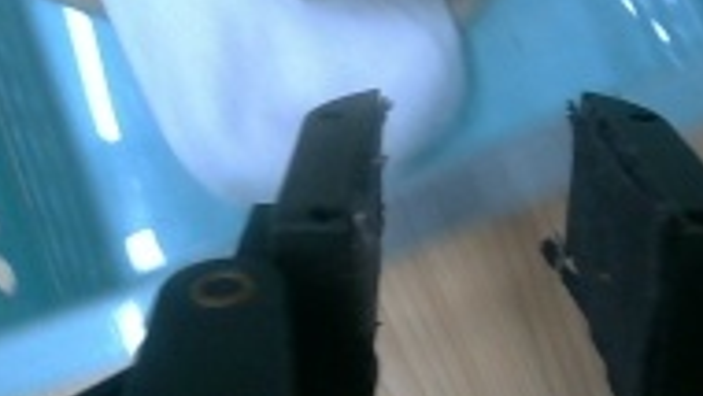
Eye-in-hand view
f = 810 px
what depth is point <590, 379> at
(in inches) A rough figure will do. 8 inches
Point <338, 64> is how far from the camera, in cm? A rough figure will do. 19 centimeters
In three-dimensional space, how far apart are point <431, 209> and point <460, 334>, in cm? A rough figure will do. 9 centimeters
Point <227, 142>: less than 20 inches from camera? yes
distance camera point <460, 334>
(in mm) 215 millimeters
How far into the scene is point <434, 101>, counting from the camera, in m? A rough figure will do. 0.20 meters
